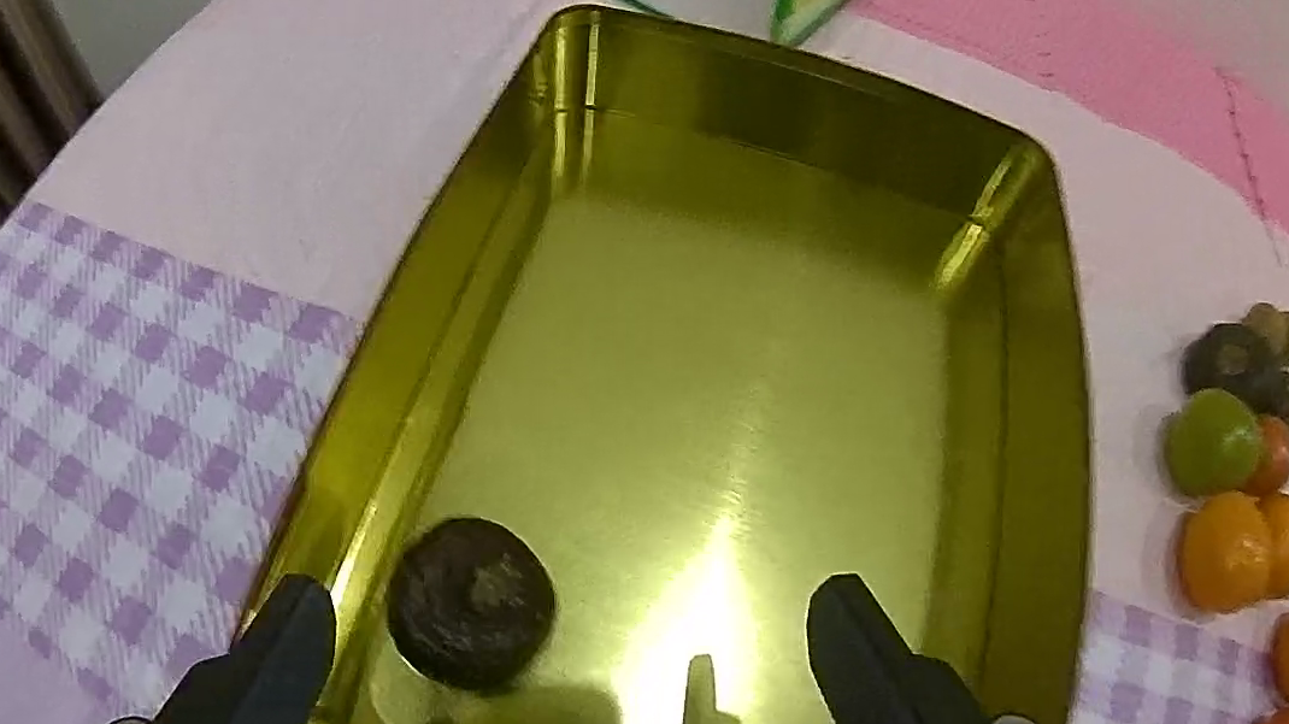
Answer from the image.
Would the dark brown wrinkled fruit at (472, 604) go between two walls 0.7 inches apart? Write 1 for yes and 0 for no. 0
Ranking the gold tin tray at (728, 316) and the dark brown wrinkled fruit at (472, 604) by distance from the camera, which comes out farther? gold tin tray
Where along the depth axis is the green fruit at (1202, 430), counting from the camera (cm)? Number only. 18.6
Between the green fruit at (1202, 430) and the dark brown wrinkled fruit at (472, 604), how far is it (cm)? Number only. 24.1
